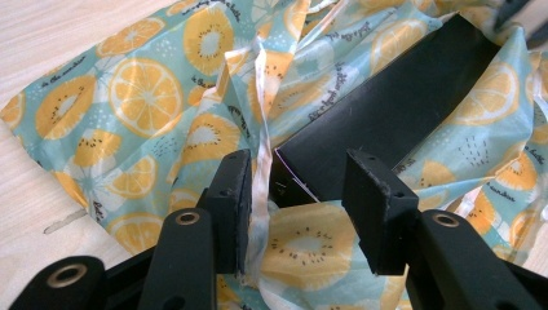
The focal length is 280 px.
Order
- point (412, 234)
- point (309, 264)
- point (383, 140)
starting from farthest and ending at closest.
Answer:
point (383, 140) > point (309, 264) > point (412, 234)

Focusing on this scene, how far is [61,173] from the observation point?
0.17 meters

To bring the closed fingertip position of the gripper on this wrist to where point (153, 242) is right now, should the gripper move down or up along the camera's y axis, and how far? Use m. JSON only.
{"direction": "down", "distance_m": 0.042}

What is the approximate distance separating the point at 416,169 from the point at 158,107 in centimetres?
16.7

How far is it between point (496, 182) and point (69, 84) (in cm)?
31.4

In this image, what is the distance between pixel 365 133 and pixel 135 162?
14.1 cm

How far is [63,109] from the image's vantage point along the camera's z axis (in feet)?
0.57

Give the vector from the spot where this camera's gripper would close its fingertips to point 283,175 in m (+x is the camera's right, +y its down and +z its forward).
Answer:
(-0.005, 0.003, 0.035)

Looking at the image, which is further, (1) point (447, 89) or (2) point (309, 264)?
(1) point (447, 89)

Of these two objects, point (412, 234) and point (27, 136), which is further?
point (27, 136)

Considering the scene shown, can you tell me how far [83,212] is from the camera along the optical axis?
0.18 meters

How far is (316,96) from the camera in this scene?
0.17 meters

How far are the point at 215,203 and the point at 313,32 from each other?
0.17 metres

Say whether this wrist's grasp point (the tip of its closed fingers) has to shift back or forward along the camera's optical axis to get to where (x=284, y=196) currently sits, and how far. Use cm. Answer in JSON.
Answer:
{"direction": "forward", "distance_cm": 4.7}

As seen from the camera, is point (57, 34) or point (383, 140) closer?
point (383, 140)

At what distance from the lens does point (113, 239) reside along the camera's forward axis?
0.558ft

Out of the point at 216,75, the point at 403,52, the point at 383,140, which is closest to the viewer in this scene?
the point at 383,140

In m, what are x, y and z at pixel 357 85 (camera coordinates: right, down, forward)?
(0.050, -0.042, 0.170)

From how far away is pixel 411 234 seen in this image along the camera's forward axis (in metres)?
0.07

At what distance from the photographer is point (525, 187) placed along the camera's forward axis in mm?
217

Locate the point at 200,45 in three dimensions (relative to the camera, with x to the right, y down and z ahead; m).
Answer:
(-0.054, -0.081, 0.206)

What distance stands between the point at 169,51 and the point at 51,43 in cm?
11.3

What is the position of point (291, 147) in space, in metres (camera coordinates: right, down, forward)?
(0.009, -0.004, 0.148)

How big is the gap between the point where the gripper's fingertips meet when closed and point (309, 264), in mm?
42

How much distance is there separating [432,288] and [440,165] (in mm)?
115

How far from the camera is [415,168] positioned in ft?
0.50

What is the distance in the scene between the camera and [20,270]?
160 millimetres
